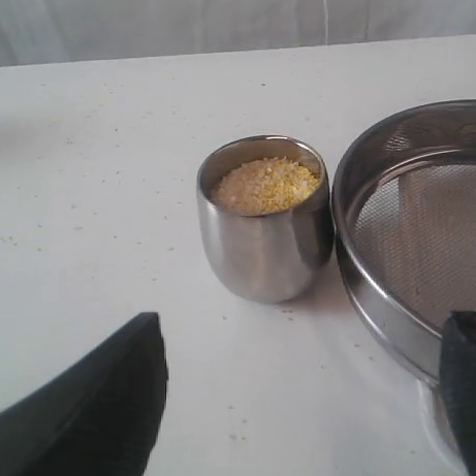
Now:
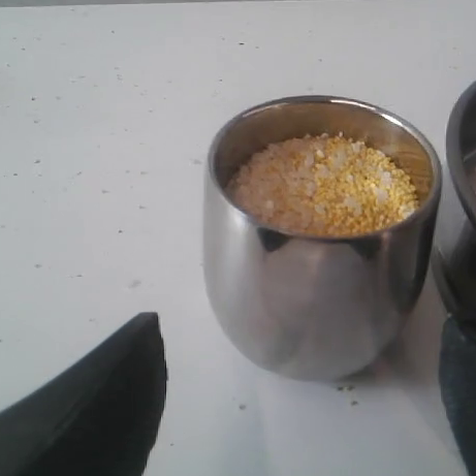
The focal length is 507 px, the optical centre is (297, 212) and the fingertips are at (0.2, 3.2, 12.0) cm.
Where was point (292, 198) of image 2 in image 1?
[246, 195]
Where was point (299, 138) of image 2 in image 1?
[260, 160]
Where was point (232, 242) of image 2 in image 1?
[212, 222]
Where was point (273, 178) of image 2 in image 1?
[239, 184]
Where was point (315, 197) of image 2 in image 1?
[259, 195]
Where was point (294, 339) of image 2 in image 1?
[247, 276]
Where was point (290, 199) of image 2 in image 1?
[245, 196]
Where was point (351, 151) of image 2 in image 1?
[289, 168]
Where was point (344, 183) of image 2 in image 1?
[278, 187]
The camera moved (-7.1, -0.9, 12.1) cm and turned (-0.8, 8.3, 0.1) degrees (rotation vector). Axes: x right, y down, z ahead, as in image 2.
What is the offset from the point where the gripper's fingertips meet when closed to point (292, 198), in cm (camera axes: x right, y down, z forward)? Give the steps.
Match in image 1: (246, 195)
Lens distortion: small
With the camera's turn undone = (246, 195) rotated by (0.8, -8.3, -0.1) degrees = (170, 188)
Parallax in x = 170 − 292 = -122 px
Pixels from centre = 170 − 297 = -127 px
Depth = (focal length × move right − pixels from centre × move ahead) / parallax = (507 × (-7.1) − (-127) × 12.1) / (-122) = (-3599.7 − (-1536.7)) / (-122) = -2063 / (-122) = 16.9 cm
Right of the camera = (x − centre x) × depth / focal length = (292 − 297) × 16.9 / 507 = -0.2 cm
Down from the camera = (y − centre y) × depth / focal length = (198 − 212) × 16.9 / 507 = -0.5 cm
Offset = (right, down, depth) − fingertips = (-0.2, -0.5, 16.9) − (0.2, 3.2, 12.0) = (-0.4, -3.7, 4.9) cm
If I closed now, would that point be between the fingertips? no
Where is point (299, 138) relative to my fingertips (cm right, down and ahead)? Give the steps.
Match in image 1: (260, 160)
Lens distortion: small
With the camera's turn undone = (260, 160) rotated by (0.8, -8.3, -0.1) degrees = (185, 152)
Parallax in x = 185 − 299 = -114 px
Pixels from centre = 185 − 297 = -112 px
Depth = (focal length × move right − pixels from centre × move ahead) / parallax = (507 × (-7.1) − (-112) × 12.1) / (-114) = (-3599.7 − (-1355.2)) / (-114) = -2244.5 / (-114) = 19.7 cm
Right of the camera = (x − centre x) × depth / focal length = (299 − 297) × 19.7 / 507 = 0.1 cm
Down from the camera = (y − centre y) × depth / focal length = (138 − 212) × 19.7 / 507 = -2.9 cm
Offset = (right, down, depth) − fingertips = (0.1, -2.9, 19.7) − (0.2, 3.2, 12.0) = (-0.1, -6.1, 7.7) cm
If I closed now, would that point be between the fingertips? no
